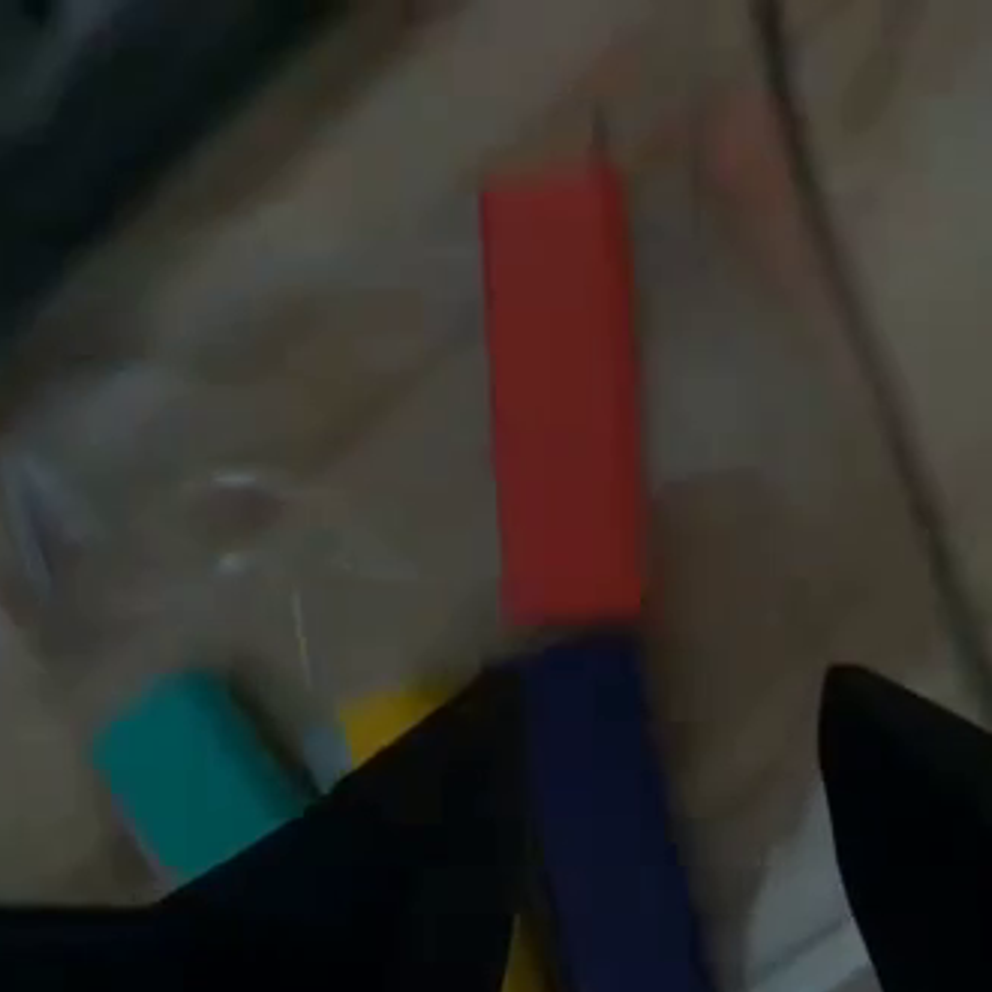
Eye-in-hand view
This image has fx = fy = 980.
Query: If the gripper pushed the teal stub located at (196, 762) sideways away from itself, which way would the teal stub located at (196, 762) slide, right or left, from the camera's view?
Result: left
Query: Supposing the image were spun a quarter turn four times, would the dark blue plastic bar located at (608, 873) lie to the right or left of the teal stub located at (196, 762)?
Result: right
